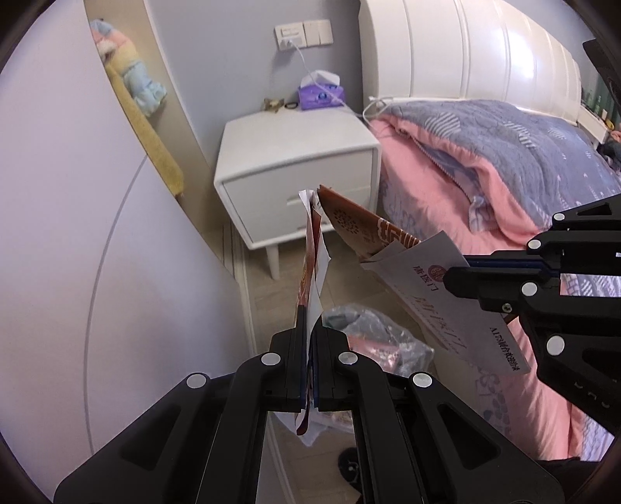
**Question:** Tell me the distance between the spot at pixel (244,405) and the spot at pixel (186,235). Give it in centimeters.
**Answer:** 53.1 centimeters

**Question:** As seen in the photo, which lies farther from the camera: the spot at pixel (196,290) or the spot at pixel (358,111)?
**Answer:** The spot at pixel (358,111)

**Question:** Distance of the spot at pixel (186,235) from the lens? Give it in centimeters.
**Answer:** 50.5 centimeters

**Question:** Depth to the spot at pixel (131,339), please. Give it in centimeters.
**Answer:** 23.2 centimeters

